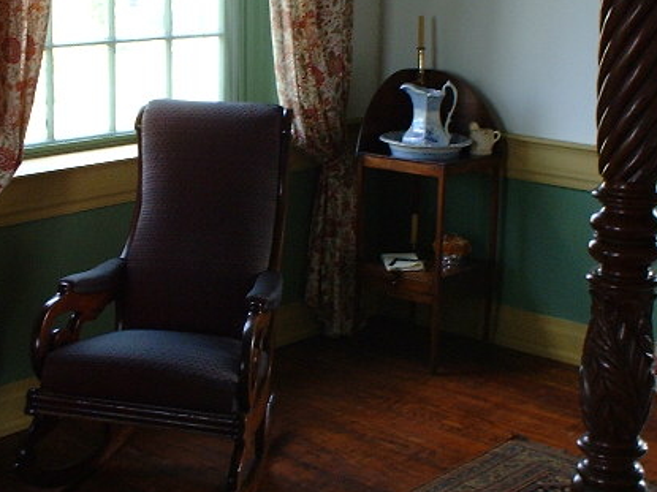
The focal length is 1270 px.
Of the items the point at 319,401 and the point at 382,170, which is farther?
the point at 382,170

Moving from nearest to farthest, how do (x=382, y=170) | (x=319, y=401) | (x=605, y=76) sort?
(x=605, y=76) → (x=319, y=401) → (x=382, y=170)

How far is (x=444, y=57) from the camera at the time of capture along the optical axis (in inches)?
204

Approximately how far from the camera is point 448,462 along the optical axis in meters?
4.01

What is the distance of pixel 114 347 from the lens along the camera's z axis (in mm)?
3573

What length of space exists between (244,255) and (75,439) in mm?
830

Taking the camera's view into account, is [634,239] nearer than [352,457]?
Yes

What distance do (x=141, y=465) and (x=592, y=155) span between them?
205 cm

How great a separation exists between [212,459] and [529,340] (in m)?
1.65

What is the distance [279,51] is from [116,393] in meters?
1.79

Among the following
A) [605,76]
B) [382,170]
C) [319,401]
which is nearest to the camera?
[605,76]

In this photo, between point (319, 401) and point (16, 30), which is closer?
point (16, 30)

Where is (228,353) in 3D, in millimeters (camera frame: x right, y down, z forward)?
(-282, 305, 3586)

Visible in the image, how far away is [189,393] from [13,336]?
95 centimetres

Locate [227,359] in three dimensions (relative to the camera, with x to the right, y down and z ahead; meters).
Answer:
(-0.28, 0.32, 3.52)

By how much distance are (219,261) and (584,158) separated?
1.60 meters

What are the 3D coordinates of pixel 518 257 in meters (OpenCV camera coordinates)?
(0.76, 0.04, 5.09)

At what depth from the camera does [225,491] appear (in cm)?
374

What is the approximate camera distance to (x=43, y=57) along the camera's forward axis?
13.4 feet

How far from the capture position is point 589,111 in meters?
4.80

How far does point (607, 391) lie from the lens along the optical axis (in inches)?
80.2

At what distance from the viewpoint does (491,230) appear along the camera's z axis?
5035mm

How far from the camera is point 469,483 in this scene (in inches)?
152
